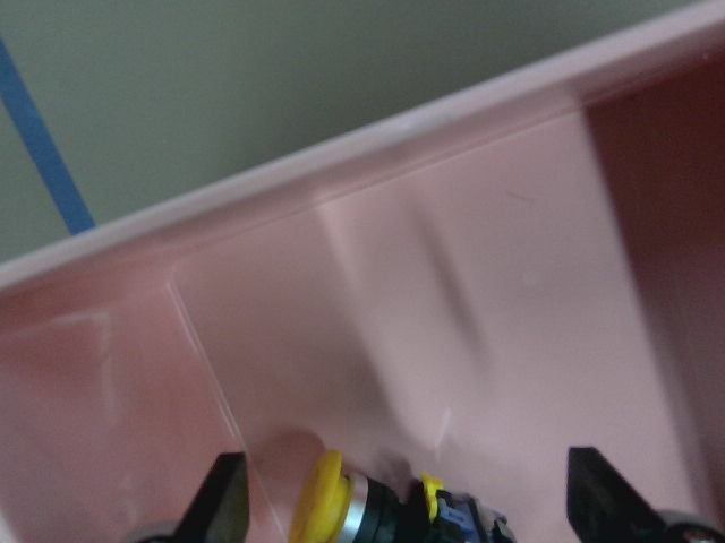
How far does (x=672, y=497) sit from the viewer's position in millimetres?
206

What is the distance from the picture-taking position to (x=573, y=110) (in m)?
0.180

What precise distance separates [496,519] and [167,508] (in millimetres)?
120

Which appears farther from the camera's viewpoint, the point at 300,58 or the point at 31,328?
the point at 300,58

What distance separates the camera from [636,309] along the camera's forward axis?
7.58 inches

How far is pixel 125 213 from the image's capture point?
0.190 metres

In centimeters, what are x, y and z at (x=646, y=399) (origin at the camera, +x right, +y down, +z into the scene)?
(10.7, 4.8, 19.9)

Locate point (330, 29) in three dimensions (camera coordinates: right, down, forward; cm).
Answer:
(-1.1, -8.3, 17.8)

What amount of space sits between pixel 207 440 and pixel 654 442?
0.167 meters

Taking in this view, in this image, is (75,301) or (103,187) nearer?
(75,301)

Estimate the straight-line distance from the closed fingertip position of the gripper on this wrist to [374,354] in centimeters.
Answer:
4.7

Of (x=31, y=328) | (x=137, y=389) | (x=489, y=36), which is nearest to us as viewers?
(x=31, y=328)

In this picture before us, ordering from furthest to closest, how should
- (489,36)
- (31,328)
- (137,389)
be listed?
1. (489,36)
2. (137,389)
3. (31,328)

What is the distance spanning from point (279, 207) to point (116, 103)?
69mm

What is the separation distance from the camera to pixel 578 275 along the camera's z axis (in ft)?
0.626

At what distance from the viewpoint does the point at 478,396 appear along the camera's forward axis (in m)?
0.199

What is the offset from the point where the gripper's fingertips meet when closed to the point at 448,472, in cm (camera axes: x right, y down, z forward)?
(2.1, 2.0, 4.5)

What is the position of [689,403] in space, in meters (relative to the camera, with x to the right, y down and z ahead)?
(0.123, 0.049, 0.199)

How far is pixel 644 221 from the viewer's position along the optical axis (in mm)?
187

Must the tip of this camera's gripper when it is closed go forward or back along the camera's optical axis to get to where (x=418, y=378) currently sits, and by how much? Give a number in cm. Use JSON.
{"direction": "forward", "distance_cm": 3.8}

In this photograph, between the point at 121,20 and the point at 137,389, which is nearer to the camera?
the point at 137,389

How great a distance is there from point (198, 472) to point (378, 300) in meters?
0.084

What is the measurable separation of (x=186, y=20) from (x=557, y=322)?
0.169 metres

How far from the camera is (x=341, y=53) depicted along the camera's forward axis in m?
0.179

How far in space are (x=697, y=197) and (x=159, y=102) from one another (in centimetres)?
19.2

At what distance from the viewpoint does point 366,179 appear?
183mm

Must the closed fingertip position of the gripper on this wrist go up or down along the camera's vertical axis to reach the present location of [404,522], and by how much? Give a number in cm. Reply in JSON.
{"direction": "down", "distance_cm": 2.9}
